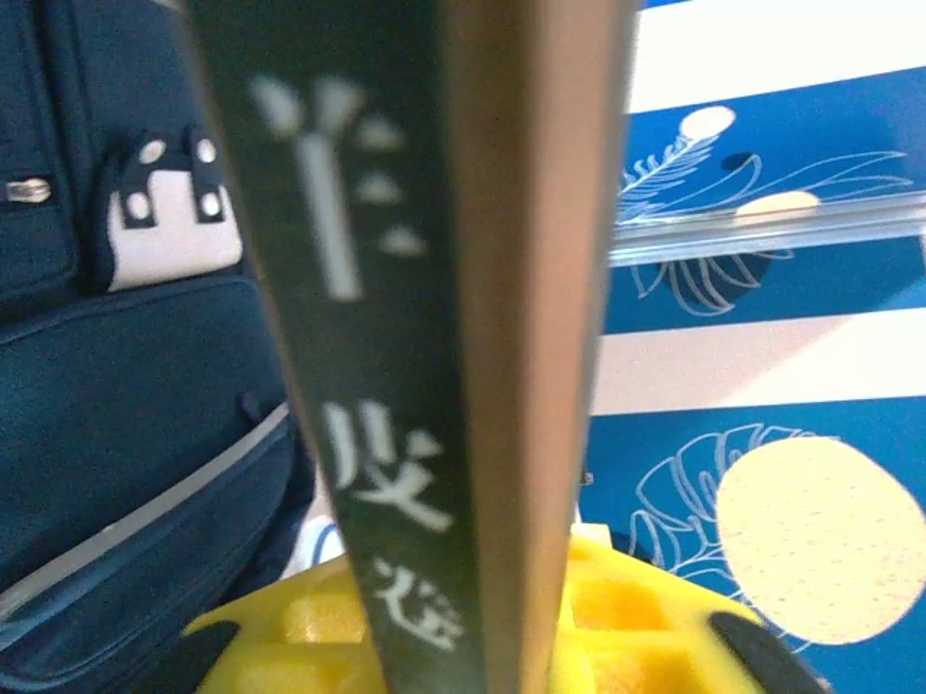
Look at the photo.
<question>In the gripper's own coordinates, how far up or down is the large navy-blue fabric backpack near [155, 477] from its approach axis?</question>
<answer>12.0 cm down</answer>
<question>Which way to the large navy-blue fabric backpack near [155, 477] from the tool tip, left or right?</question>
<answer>left</answer>
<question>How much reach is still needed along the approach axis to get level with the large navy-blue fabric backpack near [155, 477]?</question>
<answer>around 16.0 cm</answer>
